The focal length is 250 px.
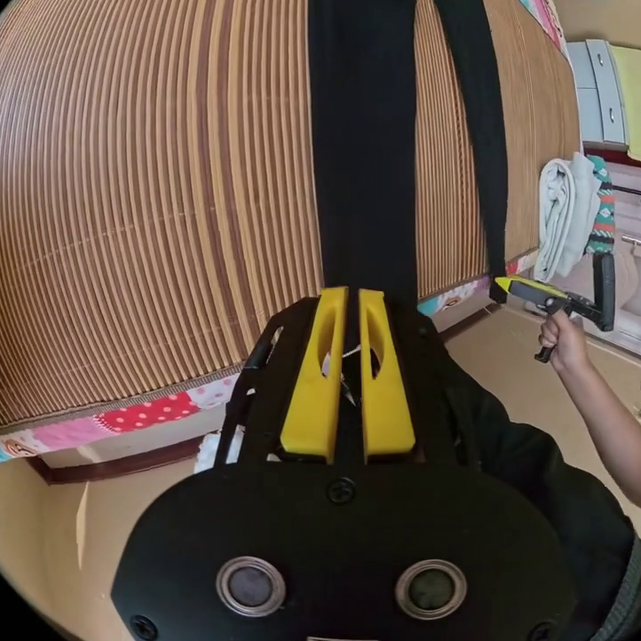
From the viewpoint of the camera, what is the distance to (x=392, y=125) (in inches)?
10.72

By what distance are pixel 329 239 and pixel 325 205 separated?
0.149 feet

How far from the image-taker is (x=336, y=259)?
13.32 inches

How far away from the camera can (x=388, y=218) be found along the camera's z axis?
0.340 metres

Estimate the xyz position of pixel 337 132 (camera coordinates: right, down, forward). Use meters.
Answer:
(0.015, -0.235, 0.259)

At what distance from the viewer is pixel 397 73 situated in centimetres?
23.4

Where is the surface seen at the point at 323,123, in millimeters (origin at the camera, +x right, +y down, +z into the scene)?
(-3, -240, 249)

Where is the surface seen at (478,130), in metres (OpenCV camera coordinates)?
(0.293, -0.358, 0.321)

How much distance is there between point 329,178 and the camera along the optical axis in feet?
0.936

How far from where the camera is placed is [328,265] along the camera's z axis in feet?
1.108

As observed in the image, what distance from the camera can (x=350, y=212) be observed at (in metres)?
0.315

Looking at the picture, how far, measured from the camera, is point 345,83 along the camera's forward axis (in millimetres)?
228

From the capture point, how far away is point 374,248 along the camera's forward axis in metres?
0.353
